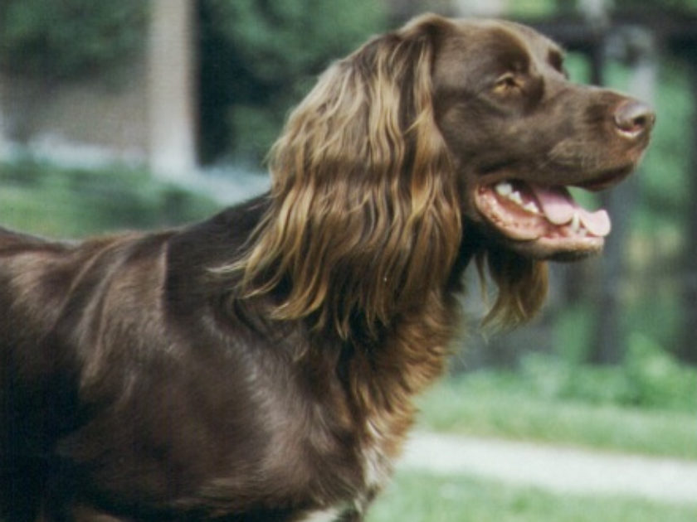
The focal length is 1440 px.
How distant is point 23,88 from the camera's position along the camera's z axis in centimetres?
1295

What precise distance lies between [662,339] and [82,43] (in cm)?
592

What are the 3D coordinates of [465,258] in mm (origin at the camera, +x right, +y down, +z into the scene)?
(334, -8, 4113)

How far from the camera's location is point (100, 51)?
41.7 ft

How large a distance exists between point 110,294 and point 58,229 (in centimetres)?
836

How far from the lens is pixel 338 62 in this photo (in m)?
3.94

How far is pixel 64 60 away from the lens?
41.5 ft

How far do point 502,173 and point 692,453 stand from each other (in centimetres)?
516

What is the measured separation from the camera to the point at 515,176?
3.94m

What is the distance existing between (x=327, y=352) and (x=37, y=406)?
0.84 m

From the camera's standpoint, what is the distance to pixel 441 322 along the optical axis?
4.14 metres

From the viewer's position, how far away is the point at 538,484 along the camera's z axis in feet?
24.7

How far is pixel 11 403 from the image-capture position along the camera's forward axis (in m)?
4.09

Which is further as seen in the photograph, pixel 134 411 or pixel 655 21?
pixel 655 21

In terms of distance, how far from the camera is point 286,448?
3740 mm

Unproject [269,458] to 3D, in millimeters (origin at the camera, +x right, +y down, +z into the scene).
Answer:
(-205, 513, 3727)

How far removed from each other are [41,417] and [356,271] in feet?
3.29

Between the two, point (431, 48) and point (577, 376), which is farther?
point (577, 376)

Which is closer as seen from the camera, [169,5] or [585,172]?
[585,172]

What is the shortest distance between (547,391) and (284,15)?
4.20 meters

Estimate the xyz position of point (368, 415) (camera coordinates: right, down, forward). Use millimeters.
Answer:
(55, 421, 3912)
